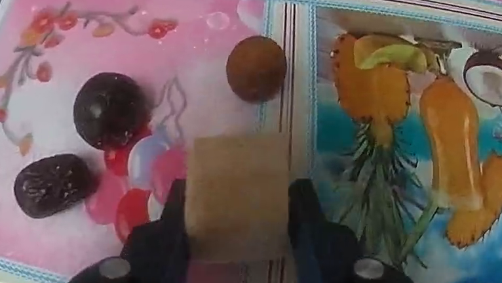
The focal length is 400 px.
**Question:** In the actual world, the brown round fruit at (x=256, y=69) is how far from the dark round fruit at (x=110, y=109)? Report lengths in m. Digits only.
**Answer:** 0.050

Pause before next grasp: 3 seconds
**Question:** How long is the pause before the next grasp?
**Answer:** 3 seconds

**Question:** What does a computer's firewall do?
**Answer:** Filters network traffic

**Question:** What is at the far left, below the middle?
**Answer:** It is a dark, wrinkled, oval item that looks like a date.

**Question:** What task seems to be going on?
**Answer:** A gripper seems to be picking up or moving a light brown block-like object.

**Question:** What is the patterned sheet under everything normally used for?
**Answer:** Covering a table

